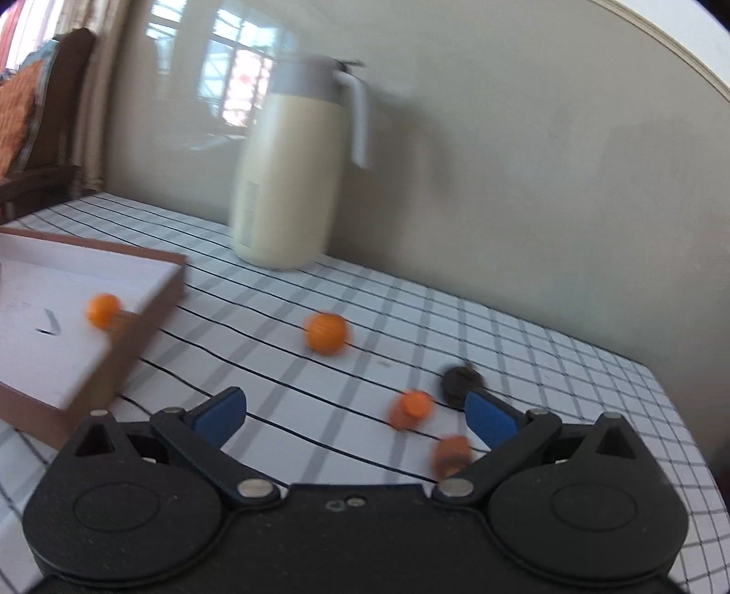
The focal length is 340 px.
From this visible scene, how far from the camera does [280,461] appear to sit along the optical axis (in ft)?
0.632

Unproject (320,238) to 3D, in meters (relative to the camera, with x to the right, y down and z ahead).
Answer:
(-0.047, -0.093, 0.430)

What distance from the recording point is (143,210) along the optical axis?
1.691 feet

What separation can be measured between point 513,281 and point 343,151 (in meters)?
0.312

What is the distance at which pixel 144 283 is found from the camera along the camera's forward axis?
0.301 meters

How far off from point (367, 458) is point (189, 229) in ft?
1.468

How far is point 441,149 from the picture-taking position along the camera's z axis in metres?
0.433

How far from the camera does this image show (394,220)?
49.3cm

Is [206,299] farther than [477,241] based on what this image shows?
No

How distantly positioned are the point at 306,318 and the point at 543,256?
0.360 m

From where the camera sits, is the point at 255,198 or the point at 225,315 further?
the point at 255,198

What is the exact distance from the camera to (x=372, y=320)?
37.1 centimetres

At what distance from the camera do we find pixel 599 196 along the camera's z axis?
15.34 inches

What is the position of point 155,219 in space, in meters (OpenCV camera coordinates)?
(-0.342, -0.155, 0.490)

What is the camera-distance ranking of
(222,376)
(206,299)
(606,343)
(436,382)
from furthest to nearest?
1. (606,343)
2. (206,299)
3. (436,382)
4. (222,376)

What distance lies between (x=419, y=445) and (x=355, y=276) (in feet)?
0.905

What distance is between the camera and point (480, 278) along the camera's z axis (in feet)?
1.616
